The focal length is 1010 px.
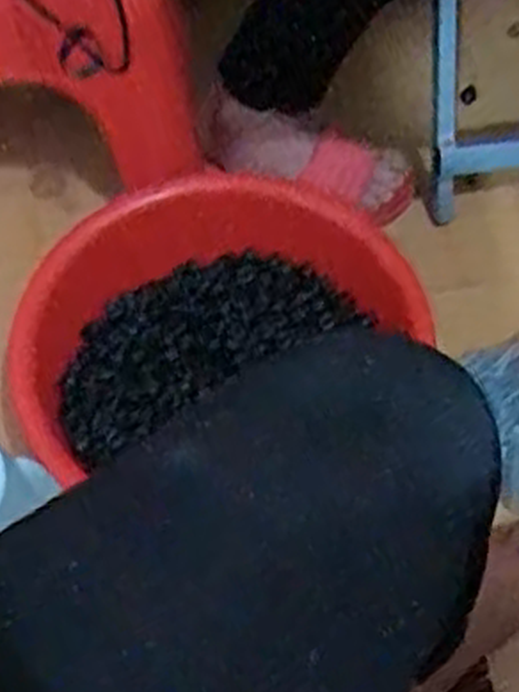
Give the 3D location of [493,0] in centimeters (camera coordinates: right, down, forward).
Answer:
(28.8, -42.3, 125.1)

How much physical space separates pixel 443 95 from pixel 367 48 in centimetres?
8.9

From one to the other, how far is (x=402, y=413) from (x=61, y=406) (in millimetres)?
548

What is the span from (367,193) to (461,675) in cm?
51.2

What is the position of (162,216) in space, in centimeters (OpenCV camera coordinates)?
(-8.7, -11.7, 93.2)

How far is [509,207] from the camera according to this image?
1068 millimetres

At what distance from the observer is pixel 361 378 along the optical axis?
406 mm

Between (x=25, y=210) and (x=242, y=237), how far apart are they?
253 millimetres

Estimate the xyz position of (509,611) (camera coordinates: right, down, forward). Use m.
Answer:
(0.207, 0.219, 0.820)

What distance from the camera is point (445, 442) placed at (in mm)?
426

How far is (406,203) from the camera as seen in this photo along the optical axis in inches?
42.38

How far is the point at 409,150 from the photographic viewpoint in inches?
41.85

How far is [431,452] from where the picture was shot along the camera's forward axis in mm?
426

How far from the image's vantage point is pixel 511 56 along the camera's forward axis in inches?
49.41

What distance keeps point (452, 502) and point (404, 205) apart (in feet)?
2.235

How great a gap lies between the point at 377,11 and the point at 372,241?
0.735ft

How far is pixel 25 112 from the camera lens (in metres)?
1.051

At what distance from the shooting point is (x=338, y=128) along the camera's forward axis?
3.484 ft
